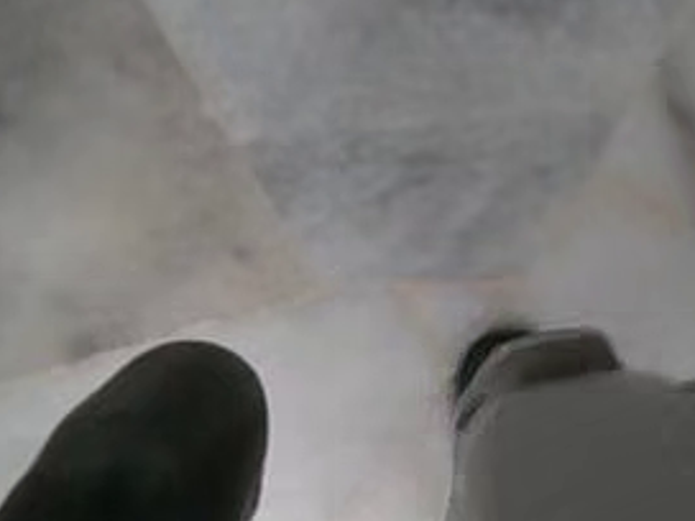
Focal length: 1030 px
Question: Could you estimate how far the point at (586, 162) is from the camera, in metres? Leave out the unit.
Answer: 0.586

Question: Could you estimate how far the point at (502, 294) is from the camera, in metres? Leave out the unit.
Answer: 0.599

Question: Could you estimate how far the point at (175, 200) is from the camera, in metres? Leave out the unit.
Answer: 0.615

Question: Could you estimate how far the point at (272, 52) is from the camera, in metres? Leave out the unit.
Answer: 0.598

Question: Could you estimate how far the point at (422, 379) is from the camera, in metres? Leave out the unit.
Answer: 0.608

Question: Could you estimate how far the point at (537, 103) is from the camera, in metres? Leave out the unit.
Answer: 0.586

